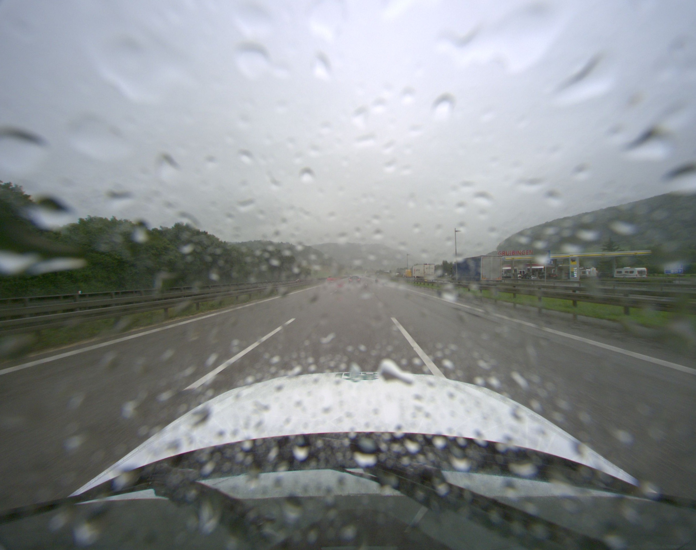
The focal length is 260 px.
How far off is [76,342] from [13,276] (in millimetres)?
27629

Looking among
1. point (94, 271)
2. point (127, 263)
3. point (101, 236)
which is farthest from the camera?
point (127, 263)

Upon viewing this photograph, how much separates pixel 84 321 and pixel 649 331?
1443 centimetres

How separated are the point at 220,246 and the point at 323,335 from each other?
58.5 metres

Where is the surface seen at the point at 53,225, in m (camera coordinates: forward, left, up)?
(29.90, 34.35, 5.47)

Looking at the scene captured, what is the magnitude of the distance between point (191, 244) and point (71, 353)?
50002 millimetres

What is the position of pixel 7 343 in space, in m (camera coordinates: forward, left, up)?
(6.29, 8.34, -1.67)

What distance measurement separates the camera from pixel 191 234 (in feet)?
161

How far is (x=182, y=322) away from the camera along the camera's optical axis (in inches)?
349

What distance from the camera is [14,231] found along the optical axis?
76.2 feet

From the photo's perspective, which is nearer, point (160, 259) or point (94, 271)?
point (94, 271)

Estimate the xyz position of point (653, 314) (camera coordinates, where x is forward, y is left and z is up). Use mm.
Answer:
(8631, -9964, -1350)

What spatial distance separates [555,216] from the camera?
17.9 meters

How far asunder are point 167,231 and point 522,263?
55211 mm

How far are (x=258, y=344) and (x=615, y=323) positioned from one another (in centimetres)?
1040

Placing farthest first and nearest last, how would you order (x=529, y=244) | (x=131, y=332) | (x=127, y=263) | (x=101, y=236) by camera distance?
(x=127, y=263), (x=101, y=236), (x=529, y=244), (x=131, y=332)

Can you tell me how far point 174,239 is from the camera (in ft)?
154

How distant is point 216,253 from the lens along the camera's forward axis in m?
54.2

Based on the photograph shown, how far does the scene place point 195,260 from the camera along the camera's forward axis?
1884 inches

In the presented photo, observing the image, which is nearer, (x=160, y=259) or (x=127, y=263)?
(x=127, y=263)

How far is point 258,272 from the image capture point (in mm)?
78408

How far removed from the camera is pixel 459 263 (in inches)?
1530
